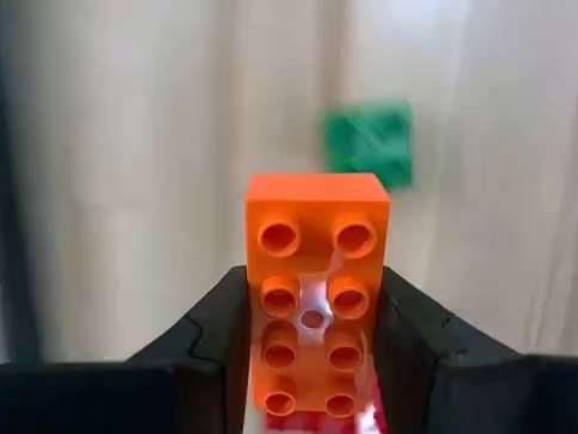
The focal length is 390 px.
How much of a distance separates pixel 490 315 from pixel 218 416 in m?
0.156

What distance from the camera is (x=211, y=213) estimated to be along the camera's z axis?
17.9 centimetres

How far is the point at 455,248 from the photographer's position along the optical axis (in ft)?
0.573

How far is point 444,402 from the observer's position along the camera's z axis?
0.201 feet

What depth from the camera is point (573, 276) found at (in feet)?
0.570

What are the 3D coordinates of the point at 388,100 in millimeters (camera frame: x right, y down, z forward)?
(40, -48, 162)

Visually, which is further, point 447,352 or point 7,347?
point 7,347

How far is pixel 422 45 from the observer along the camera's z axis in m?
0.157

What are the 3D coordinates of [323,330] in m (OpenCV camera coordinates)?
(0.008, 0.028, 0.096)

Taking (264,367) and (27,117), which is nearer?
(264,367)

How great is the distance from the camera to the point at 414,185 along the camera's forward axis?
0.169 meters

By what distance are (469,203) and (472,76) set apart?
51 mm

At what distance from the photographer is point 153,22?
0.527 ft

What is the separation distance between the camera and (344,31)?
6.19 inches

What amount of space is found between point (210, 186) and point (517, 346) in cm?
15.9

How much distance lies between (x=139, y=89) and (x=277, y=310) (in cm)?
12.5

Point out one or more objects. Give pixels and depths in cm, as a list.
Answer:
- orange brick (316,295): 9.2 cm
- small green brick (370,144): 14.7 cm
